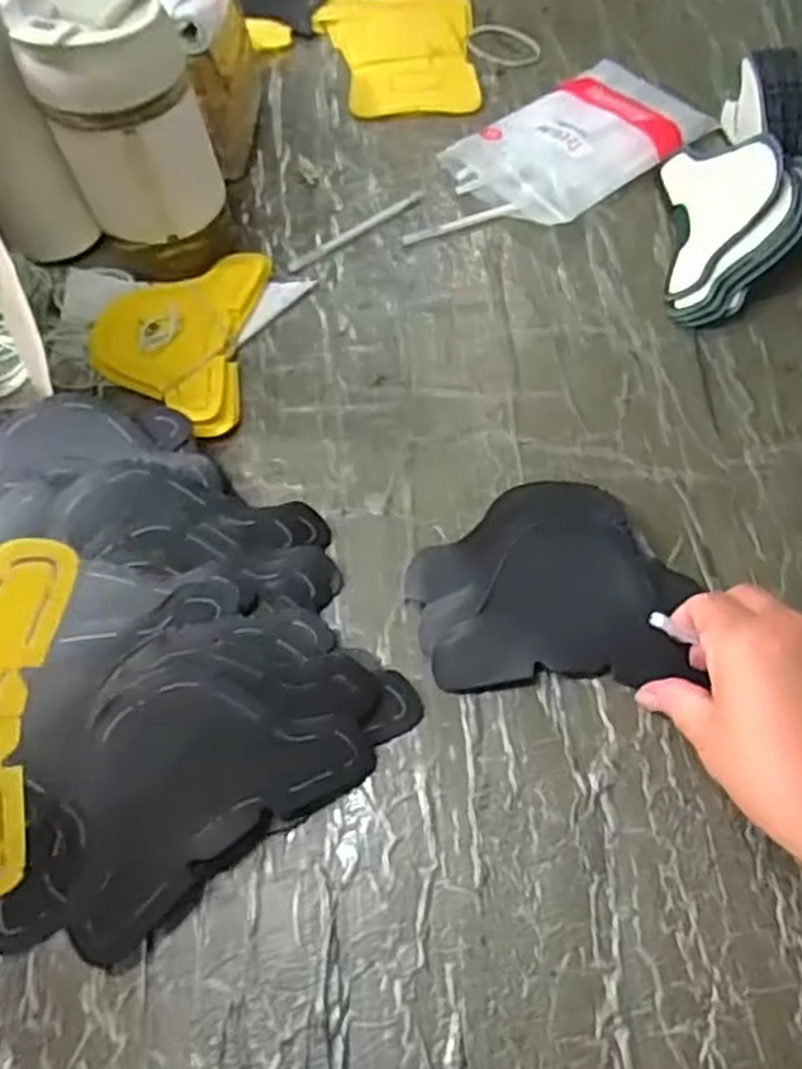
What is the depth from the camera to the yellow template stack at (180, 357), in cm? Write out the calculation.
Edges: (220, 260), (220, 437)
Actual span parallel to the image plane: about 10.8 cm
Apparent span = 437 - 260 = 177 px
Focal length: about 820 px
Depth = focal length * actual span / apparent span = 820 * 10.8 / 177 = 50.0 cm
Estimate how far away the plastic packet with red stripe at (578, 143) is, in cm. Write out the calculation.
Edges: (440, 160), (716, 121)
Actual span parallel to the image plane: about 20.4 cm
Apparent span = sqrt((716 - 440)^2 + (160 - 121)^2) = 279 px
Depth = focal length * actual span / apparent span = 820 * 20.4 / 279 = 60.0 cm
